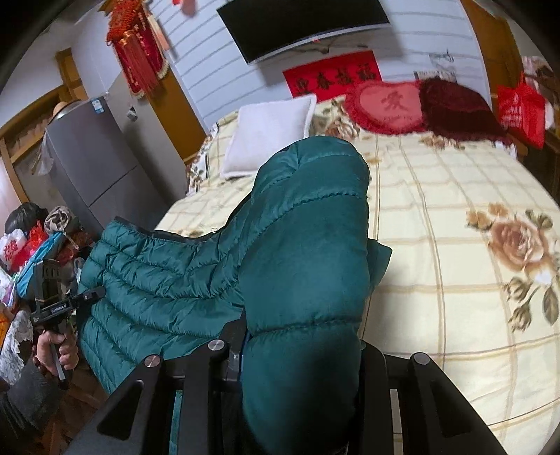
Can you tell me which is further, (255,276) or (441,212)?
(441,212)

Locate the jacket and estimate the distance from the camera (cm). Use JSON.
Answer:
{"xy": [168, 280], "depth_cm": 25.2}

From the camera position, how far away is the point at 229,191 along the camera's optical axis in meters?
0.794

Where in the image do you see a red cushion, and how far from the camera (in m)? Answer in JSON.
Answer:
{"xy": [389, 105], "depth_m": 0.740}

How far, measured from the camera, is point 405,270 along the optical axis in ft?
0.916

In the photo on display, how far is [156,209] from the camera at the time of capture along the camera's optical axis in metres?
1.488

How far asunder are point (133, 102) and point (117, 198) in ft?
2.838

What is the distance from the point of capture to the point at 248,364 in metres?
0.071

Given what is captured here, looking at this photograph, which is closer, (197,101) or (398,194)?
(398,194)

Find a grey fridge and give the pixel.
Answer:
(98, 168)

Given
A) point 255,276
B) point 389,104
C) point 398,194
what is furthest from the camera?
point 389,104

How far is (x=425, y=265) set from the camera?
0.882 feet

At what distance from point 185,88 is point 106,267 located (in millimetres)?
1365

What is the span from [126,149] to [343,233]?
1.749 meters

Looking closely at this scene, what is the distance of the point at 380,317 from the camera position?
24.6 cm

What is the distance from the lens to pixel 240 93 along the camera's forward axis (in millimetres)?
1022

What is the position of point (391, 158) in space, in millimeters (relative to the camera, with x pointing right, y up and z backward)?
(327, 270, -548)

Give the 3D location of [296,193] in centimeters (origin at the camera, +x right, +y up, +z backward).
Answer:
(0.7, 2.5, -9.6)

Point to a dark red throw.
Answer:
(459, 109)

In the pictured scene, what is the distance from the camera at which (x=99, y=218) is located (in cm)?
101.4
